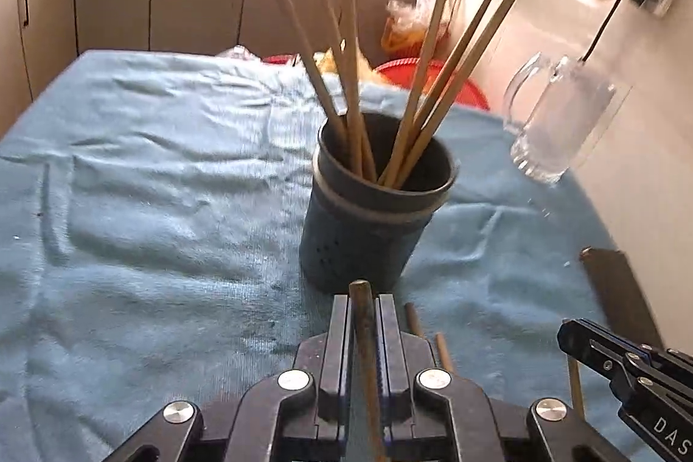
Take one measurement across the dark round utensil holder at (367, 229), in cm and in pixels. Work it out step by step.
Physical size: about 7.0 cm
Edge pixels: (307, 205), (428, 223)
Size in the image = sqrt((428 - 307)^2 + (223 - 205)^2) = 122 px
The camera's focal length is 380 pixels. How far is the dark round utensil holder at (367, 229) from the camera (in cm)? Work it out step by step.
Distance from the camera = focal length * physical size / size in the image = 380 * 7.0 / 122 = 21.8 cm
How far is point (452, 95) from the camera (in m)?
0.219
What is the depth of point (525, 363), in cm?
25.0
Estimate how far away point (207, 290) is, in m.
0.222
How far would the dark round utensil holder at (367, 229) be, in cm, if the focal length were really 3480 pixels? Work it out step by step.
Distance from the camera = focal length * physical size / size in the image = 3480 * 7.0 / 122 = 199.7 cm
